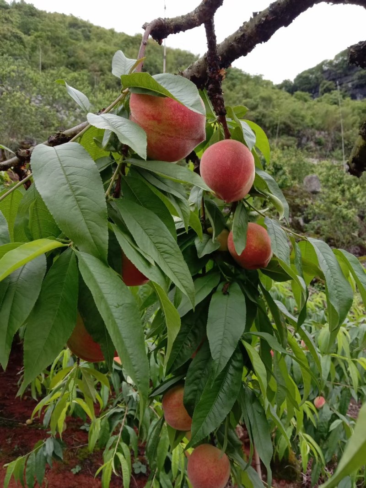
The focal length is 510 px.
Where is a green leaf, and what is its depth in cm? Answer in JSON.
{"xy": [118, 317], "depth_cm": 38.6}
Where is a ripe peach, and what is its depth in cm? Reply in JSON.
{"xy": [167, 126], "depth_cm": 50.9}
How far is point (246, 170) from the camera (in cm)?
61.2
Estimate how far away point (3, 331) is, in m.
0.41
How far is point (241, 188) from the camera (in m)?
0.62
